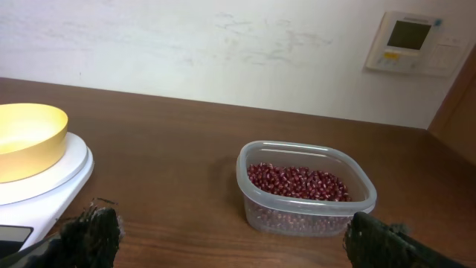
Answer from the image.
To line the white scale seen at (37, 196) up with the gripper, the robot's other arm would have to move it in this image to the right.
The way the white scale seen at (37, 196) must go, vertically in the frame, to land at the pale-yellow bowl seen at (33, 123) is up.
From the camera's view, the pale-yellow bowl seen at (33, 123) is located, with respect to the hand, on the left.
